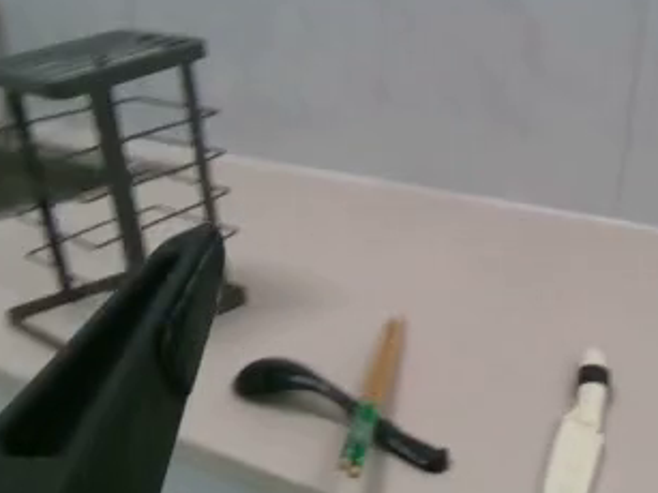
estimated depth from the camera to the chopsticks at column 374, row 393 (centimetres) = 43.2
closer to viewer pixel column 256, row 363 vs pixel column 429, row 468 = pixel column 429, row 468
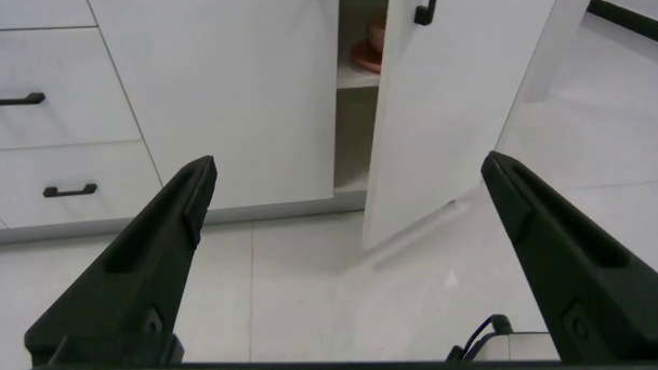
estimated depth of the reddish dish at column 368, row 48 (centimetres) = 74.9
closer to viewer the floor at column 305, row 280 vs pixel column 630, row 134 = floor at column 305, row 280
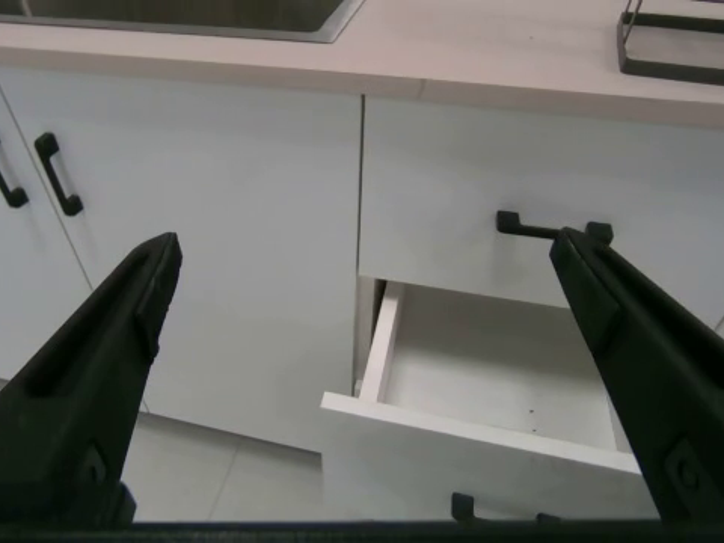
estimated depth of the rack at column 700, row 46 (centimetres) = 45.9
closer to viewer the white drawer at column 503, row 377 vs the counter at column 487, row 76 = counter
